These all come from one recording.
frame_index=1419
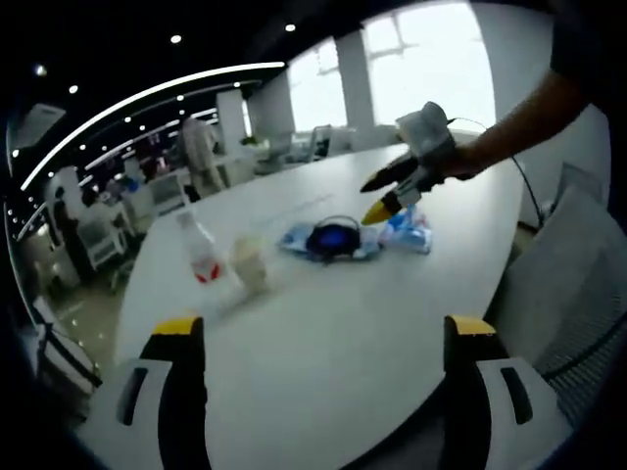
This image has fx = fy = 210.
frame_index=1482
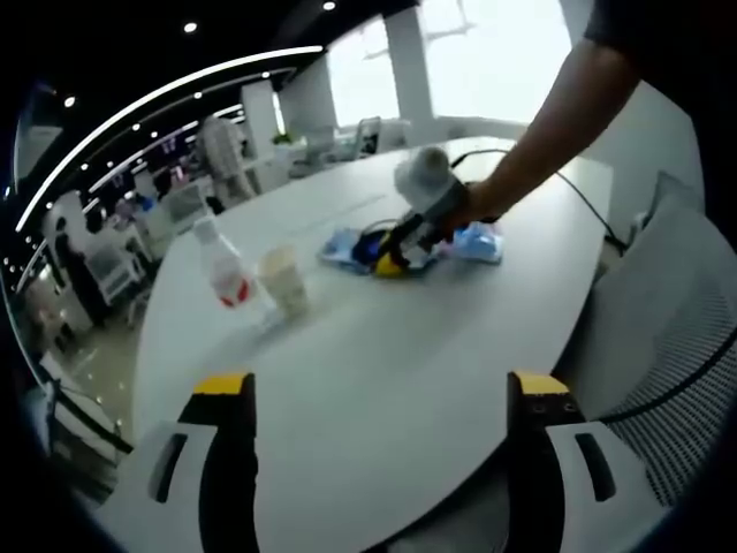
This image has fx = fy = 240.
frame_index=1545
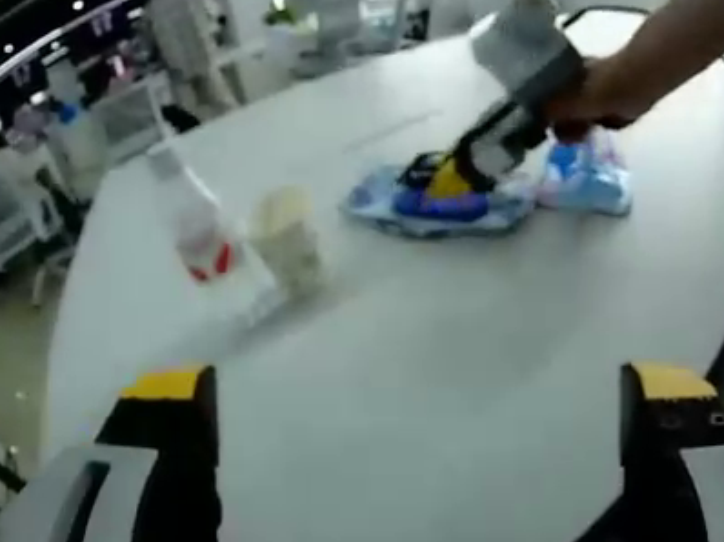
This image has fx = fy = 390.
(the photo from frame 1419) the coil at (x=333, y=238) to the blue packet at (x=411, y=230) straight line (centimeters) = 16
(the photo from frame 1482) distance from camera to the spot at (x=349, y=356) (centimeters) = 27
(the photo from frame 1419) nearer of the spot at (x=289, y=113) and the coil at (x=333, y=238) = coil at (x=333, y=238)
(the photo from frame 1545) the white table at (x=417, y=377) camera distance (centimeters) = 27
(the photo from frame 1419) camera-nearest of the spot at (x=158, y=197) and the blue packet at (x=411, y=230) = blue packet at (x=411, y=230)
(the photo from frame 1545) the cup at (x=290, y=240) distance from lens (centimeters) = 31
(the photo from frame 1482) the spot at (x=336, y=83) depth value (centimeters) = 348
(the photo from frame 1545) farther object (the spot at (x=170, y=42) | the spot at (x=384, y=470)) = spot at (x=170, y=42)
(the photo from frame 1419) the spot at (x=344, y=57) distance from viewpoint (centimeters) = 245
